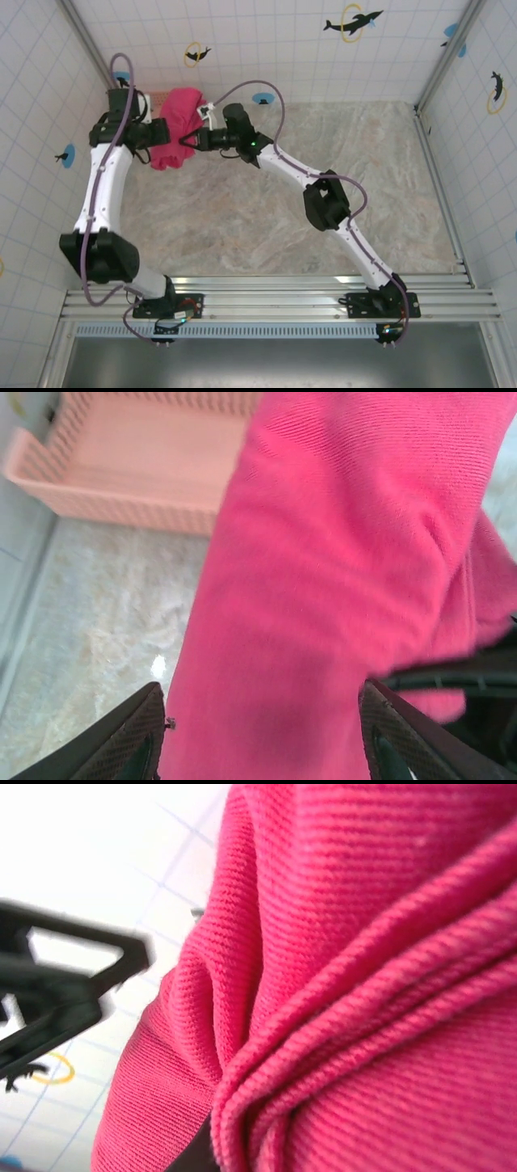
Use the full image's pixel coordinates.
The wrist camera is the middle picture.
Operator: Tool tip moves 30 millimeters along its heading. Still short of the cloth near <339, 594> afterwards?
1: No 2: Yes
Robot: 2: Yes
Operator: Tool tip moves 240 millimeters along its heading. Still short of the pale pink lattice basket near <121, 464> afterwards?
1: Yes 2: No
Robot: 1: Yes
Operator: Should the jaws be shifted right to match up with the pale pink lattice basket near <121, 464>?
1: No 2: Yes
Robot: 1: No
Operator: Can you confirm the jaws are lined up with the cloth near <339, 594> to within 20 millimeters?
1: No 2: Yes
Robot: 1: No
